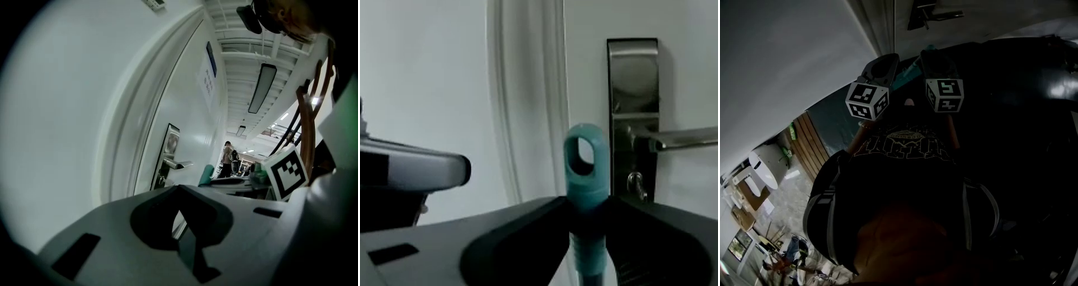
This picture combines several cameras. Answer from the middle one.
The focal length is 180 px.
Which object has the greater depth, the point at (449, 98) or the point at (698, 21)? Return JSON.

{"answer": "point at (449, 98)"}

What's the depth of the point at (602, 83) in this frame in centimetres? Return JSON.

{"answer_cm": 22.2}

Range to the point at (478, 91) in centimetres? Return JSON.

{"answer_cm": 29.3}

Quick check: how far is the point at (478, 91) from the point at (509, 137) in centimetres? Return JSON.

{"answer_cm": 9.2}

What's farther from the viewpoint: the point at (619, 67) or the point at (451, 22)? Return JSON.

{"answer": "point at (451, 22)"}

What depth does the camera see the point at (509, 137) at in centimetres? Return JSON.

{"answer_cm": 29.0}

